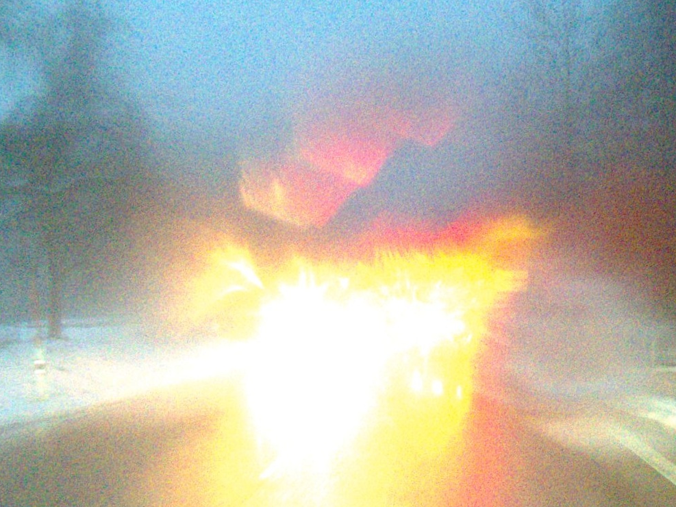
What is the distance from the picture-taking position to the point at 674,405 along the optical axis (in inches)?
617

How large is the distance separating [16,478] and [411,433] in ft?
16.8

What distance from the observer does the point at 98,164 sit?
29.5 meters

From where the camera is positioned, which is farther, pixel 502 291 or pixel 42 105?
pixel 502 291

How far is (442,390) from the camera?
1292 inches

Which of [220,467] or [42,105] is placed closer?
[220,467]

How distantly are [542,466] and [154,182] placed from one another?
2052cm

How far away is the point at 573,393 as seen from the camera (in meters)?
19.3

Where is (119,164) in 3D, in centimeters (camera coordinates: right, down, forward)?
(-558, -215, 2935)

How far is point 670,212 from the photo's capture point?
34.9m

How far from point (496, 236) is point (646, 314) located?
3844 centimetres

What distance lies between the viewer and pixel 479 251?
72.5m

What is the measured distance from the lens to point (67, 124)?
25.8 metres

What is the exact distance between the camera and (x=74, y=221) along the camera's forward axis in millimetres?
34999

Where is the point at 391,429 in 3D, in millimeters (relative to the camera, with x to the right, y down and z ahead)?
(705, 2217, 14601)

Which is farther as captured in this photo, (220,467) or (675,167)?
(675,167)

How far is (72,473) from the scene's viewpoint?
36.8 feet

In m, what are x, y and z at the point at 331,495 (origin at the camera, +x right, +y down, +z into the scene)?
(-0.05, 1.98, 9.50)

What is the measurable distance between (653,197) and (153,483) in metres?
27.7

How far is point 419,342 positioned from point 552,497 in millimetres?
23755

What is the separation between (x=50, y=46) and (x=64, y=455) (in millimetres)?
15142

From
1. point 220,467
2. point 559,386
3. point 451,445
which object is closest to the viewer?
point 220,467

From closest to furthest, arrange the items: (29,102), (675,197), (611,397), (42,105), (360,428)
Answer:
(360,428) → (611,397) → (42,105) → (29,102) → (675,197)
